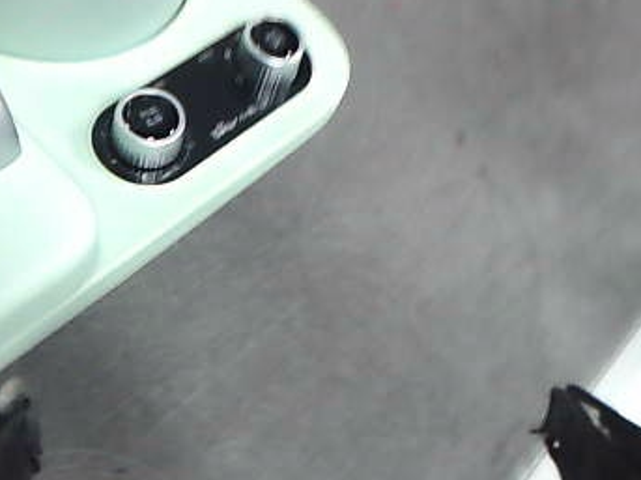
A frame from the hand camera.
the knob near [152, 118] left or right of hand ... left
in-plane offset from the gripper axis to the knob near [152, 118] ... 6.8 cm to the left and 2.5 cm down
